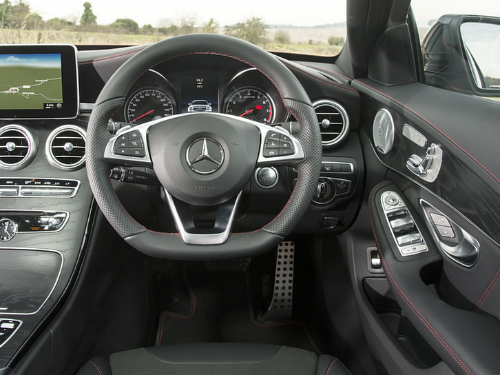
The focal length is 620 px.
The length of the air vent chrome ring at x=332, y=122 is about 0.09m.
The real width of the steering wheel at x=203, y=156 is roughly 0.37m.
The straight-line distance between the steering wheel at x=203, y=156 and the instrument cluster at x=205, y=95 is 0.27m.
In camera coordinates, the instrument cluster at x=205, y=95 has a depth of 1.23m.
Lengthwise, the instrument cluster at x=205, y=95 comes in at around 0.29m.
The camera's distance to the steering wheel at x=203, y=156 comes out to 0.98m.
